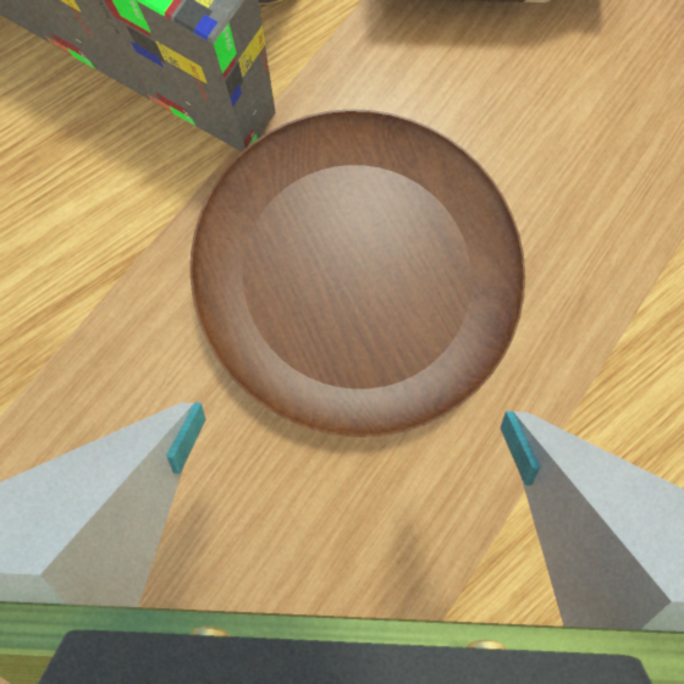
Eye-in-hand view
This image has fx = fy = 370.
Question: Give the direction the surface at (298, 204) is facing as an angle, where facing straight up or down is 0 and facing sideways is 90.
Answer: 0 deg

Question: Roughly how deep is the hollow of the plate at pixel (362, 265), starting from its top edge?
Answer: 1.2cm

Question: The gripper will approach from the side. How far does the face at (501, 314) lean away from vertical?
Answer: 56 deg

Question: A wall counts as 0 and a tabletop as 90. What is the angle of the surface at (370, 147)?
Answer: 66 deg

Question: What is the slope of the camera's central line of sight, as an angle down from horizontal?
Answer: 83 deg

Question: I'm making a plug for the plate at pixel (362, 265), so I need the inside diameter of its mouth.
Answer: 14.3cm

